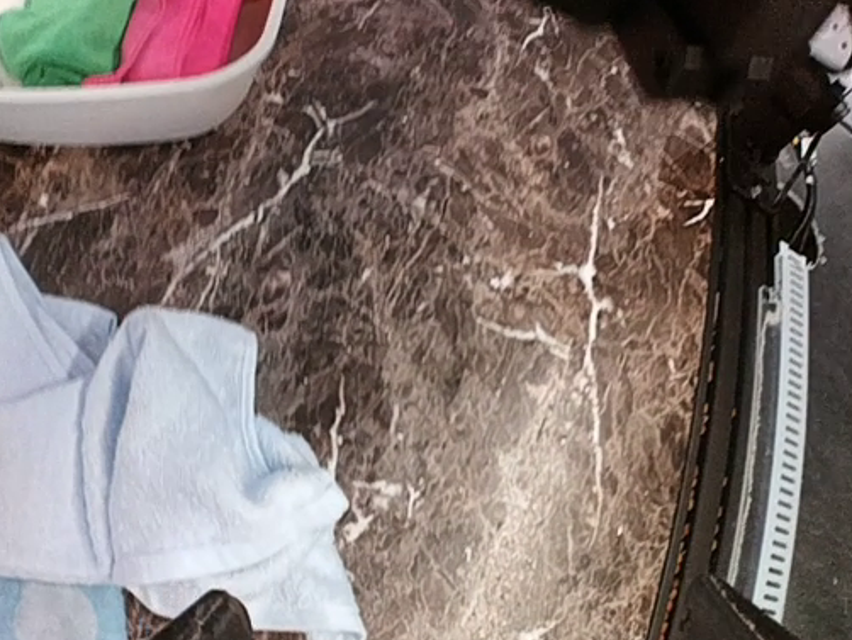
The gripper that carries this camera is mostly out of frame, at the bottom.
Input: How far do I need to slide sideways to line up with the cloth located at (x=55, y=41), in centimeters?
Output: 25.3 centimeters left, more or less.
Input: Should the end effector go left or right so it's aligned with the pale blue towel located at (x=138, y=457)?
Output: Going by the photo, left.
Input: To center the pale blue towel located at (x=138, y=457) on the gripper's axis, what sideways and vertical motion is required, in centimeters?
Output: Go 14.0 centimeters left and 6.0 centimeters down.
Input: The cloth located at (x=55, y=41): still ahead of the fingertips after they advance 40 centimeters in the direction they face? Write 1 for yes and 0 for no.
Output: 0
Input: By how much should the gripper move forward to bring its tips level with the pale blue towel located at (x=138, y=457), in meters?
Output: Approx. 0.115 meters.
